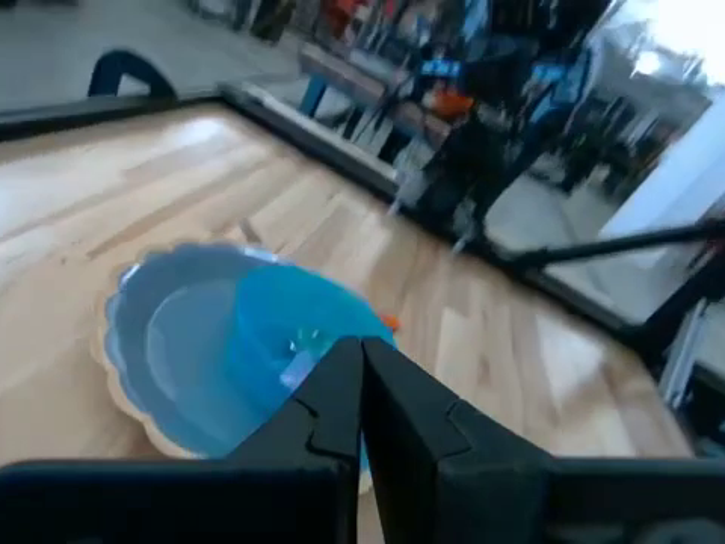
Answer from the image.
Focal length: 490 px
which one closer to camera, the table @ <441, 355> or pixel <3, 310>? pixel <3, 310>
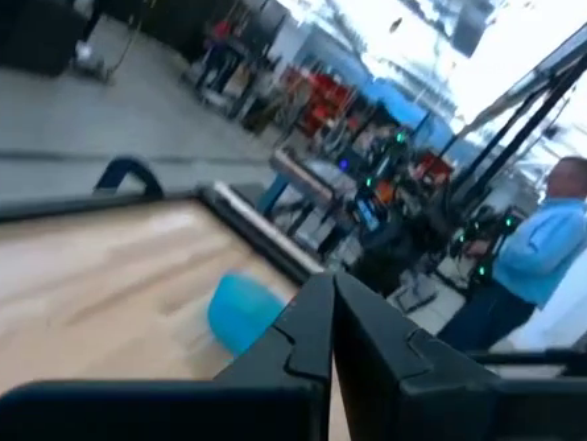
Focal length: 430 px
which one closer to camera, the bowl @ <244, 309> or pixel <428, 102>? the bowl @ <244, 309>
